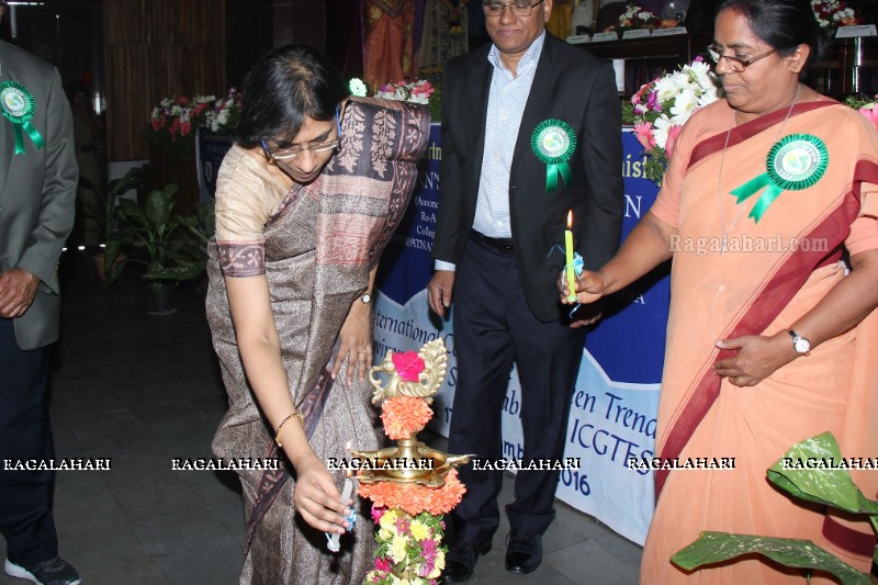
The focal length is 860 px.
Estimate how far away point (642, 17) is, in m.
6.807
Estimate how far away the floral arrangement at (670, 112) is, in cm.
272.7
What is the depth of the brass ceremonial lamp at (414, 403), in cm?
129.0
